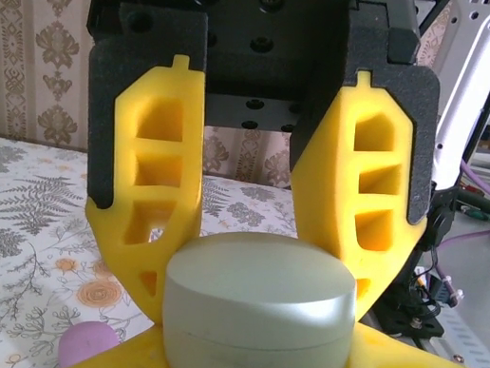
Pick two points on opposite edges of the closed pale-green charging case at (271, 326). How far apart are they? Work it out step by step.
Real size: about 3.7 cm
Endpoints: (162, 321), (352, 331)
Size in the image = sqrt((352 - 162)^2 + (331 - 321)^2) = 190 px
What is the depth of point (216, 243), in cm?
8.6
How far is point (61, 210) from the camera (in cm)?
45.9
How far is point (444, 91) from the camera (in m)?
0.353
